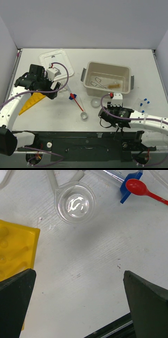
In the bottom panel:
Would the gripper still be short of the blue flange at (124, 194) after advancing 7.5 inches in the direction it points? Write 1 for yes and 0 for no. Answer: 0
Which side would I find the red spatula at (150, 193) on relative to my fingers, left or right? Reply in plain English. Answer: It's right for the red spatula at (150, 193).
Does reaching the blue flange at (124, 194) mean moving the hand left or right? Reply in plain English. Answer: From what I can see, right.
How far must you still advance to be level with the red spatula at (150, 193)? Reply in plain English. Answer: Approximately 5.4 inches.
